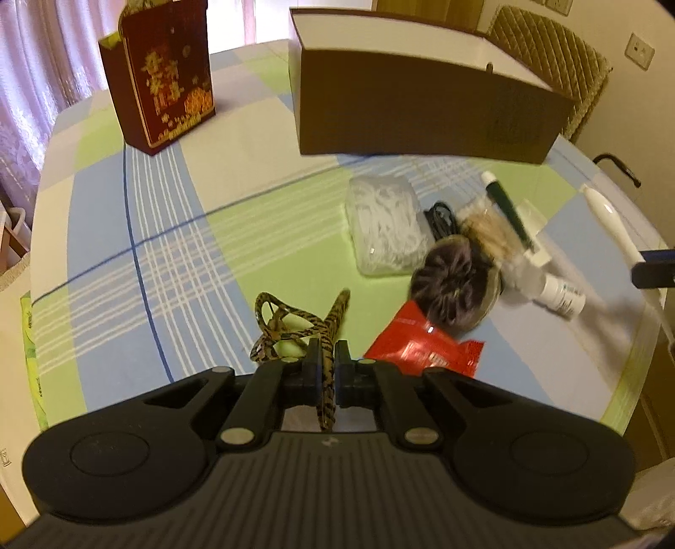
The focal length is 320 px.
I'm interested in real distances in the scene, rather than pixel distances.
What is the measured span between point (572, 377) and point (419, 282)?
0.16 m

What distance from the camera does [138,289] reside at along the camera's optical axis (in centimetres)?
21.5

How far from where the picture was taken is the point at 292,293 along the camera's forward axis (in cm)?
22.5

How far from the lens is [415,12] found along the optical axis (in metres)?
0.65

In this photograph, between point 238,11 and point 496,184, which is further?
point 238,11

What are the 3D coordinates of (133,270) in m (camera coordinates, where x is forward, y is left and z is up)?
(0.224, 0.163, -0.001)

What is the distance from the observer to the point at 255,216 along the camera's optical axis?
264 mm

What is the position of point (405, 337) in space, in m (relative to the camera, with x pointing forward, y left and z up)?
(0.185, -0.046, -0.041)

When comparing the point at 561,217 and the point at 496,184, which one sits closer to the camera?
the point at 496,184

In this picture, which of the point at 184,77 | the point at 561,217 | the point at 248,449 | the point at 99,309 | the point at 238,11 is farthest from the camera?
the point at 238,11

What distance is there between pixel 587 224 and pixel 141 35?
1.776 feet

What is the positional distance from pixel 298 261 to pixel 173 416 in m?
0.18

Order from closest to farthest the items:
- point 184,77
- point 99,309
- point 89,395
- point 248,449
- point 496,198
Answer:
point 248,449, point 89,395, point 99,309, point 496,198, point 184,77

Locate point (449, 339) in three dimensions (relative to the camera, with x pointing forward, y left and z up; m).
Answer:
(0.180, -0.073, -0.043)

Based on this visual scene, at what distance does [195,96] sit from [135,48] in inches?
4.29

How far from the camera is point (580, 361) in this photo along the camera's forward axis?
200mm

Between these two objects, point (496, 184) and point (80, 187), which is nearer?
point (496, 184)

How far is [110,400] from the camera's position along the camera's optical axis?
165mm

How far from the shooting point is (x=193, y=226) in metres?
0.25

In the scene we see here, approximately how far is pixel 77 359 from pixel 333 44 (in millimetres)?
520

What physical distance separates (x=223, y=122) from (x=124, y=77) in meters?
0.15

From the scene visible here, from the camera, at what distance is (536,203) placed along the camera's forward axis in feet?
1.01

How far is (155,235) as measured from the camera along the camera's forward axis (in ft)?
0.81
